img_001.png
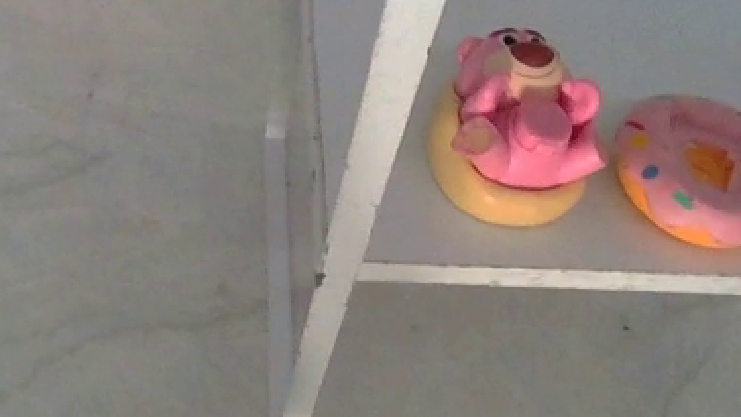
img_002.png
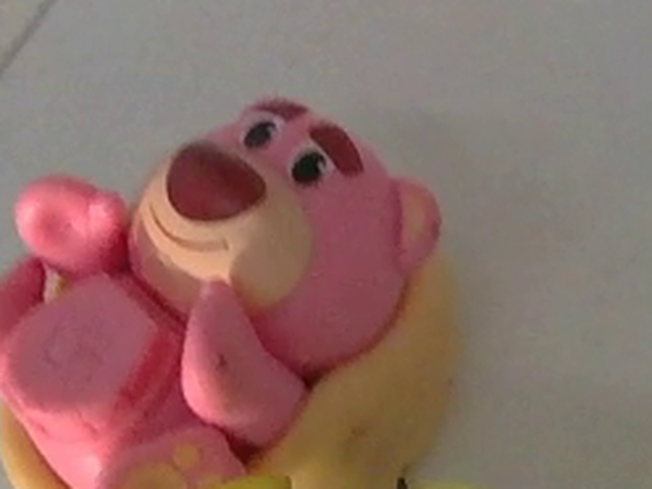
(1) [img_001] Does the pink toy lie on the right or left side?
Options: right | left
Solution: right
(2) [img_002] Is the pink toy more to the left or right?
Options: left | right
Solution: left
